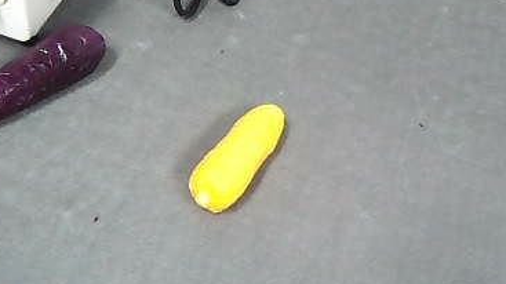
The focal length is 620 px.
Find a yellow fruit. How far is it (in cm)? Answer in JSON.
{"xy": [237, 157], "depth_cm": 52.1}
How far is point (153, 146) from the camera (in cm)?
55.4
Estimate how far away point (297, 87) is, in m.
0.64
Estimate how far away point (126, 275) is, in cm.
47.9
